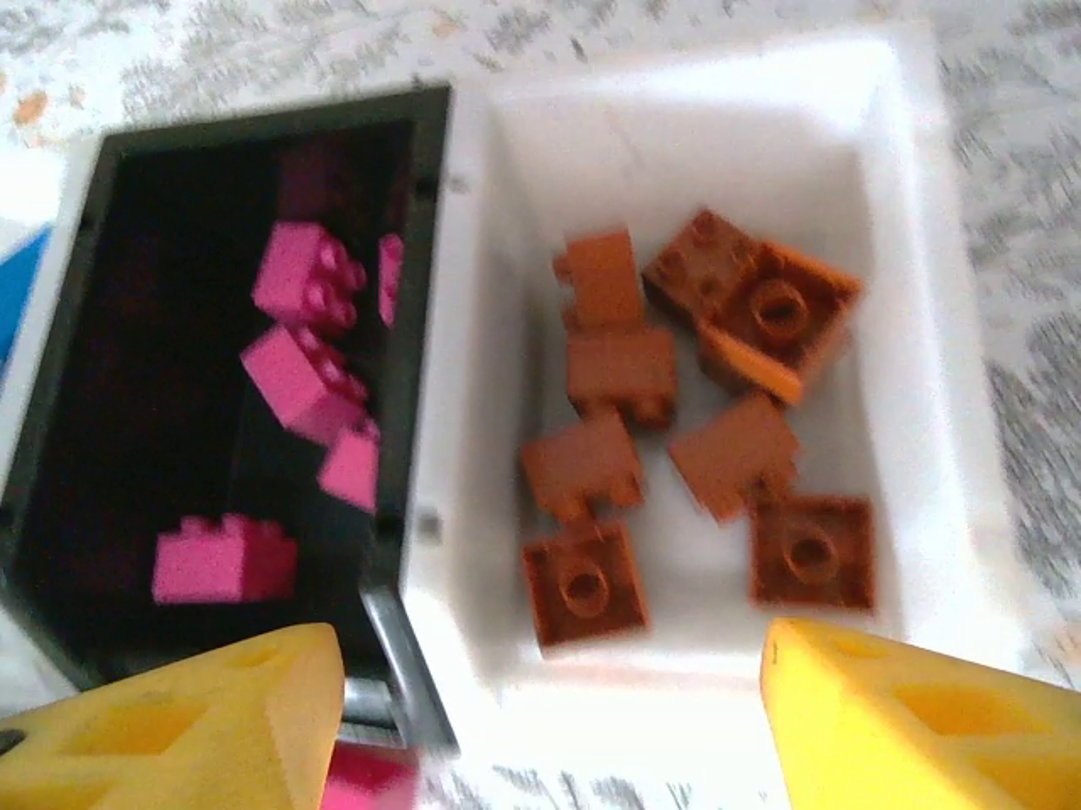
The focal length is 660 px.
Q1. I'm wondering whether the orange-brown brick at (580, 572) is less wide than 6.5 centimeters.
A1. yes

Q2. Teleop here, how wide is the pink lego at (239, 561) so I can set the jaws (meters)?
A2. approx. 0.026 meters

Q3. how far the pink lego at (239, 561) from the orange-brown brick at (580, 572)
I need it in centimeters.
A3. approx. 10.7 centimeters

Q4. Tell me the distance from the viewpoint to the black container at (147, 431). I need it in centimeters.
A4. approx. 21.5 centimeters

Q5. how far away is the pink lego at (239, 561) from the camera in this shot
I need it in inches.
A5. approx. 8.1 inches

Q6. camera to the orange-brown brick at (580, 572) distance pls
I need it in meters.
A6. approx. 0.190 meters

